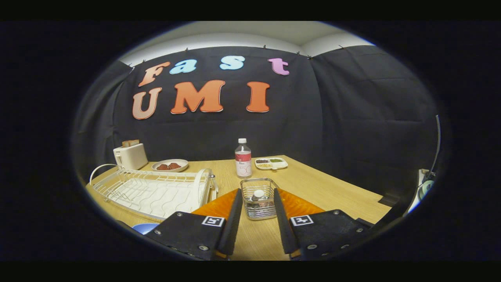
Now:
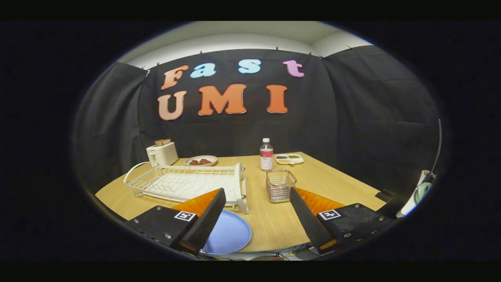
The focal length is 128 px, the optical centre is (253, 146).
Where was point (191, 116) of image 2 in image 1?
[164, 114]
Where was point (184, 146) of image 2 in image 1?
[156, 148]
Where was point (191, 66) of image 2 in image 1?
[172, 63]
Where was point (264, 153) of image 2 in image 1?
[240, 157]
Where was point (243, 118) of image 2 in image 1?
[220, 117]
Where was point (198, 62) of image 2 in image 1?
[181, 58]
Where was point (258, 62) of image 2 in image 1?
[242, 58]
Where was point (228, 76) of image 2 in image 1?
[208, 72]
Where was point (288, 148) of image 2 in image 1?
[269, 150]
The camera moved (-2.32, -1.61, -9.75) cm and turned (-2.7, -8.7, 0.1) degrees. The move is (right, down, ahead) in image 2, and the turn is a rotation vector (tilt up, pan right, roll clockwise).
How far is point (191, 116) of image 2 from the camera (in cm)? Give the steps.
In image 1: (164, 114)
Lens distortion: too large to triangulate
Estimated depth ≈ 80.0 cm
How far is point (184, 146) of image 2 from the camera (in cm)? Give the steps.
In image 1: (156, 148)
Lens distortion: too large to triangulate
Estimated depth ≈ 84.1 cm
